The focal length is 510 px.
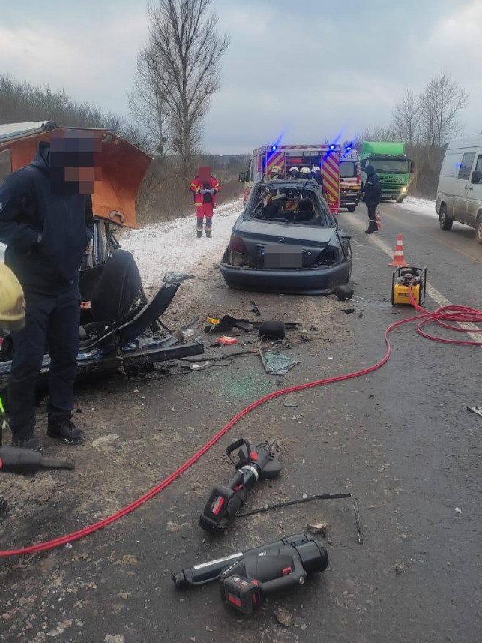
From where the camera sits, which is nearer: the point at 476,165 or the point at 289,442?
the point at 289,442

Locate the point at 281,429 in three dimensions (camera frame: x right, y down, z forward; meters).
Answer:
(0.28, 0.76, 3.59)

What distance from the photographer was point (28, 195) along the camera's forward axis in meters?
3.07

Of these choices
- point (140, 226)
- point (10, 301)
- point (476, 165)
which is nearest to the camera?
point (10, 301)

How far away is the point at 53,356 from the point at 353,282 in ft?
18.4

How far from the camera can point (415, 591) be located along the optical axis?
221cm

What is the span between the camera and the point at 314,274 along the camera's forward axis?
22.0ft

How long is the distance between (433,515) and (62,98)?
118 ft

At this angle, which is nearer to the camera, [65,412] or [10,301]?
[10,301]

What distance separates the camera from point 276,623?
205 cm

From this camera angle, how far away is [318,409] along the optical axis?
154 inches

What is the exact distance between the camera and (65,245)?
10.4 ft

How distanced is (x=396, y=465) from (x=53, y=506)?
2.01 meters

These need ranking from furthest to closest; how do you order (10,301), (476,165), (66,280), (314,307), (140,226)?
1. (140,226)
2. (476,165)
3. (314,307)
4. (66,280)
5. (10,301)

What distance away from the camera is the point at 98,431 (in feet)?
11.7

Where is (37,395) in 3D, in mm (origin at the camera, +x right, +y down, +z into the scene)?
(-1593, 580, 3974)

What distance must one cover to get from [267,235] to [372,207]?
25.3ft

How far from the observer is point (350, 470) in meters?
3.09

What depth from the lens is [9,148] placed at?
4.56 metres

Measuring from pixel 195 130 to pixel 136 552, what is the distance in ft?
87.0

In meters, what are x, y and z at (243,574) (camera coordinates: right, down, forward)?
(0.01, 1.05, 2.15)

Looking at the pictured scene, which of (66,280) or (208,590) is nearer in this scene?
(208,590)

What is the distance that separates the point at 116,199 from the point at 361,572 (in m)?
4.12
